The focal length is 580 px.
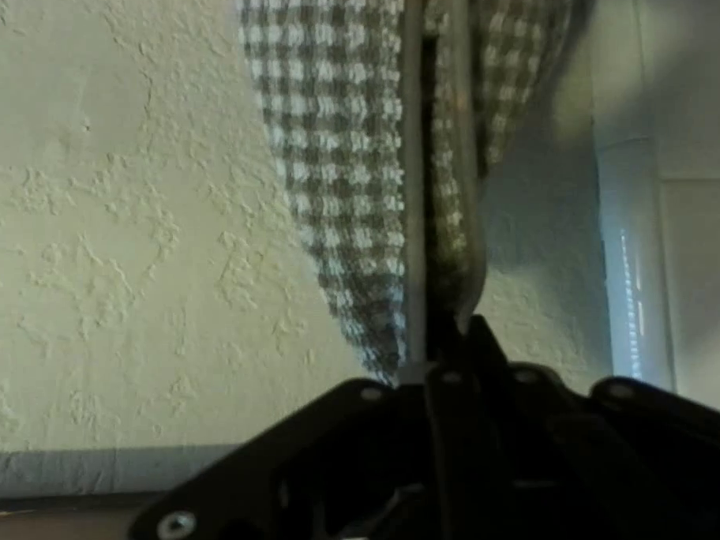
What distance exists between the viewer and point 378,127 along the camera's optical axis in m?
0.156

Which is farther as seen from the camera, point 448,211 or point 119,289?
point 119,289

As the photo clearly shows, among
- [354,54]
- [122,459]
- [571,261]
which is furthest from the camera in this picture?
[571,261]

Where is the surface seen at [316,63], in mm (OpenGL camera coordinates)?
(-12, 57, -159)

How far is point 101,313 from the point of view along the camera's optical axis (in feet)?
0.784

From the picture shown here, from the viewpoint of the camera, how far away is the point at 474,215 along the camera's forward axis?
160mm

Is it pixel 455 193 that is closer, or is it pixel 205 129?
pixel 455 193

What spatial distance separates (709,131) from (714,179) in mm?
22

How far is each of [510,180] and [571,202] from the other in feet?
0.100

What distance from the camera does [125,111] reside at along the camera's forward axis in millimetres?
250

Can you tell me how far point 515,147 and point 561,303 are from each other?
7.5 cm

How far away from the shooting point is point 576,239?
0.267 m

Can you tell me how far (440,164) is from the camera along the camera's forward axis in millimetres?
158

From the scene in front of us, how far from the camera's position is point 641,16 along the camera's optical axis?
0.878 ft

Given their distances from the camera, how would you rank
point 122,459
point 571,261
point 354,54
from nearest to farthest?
point 354,54 → point 122,459 → point 571,261

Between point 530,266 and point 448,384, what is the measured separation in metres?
0.154

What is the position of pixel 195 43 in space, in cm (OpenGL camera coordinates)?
(-7.3, 10.0, -25.7)

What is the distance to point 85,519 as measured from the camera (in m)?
0.227

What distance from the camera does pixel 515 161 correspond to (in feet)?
0.880

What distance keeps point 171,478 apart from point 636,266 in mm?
217

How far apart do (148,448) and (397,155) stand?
162 mm

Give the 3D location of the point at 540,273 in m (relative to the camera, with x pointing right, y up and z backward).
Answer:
(0.082, -0.002, -0.264)

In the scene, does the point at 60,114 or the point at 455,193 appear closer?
the point at 455,193
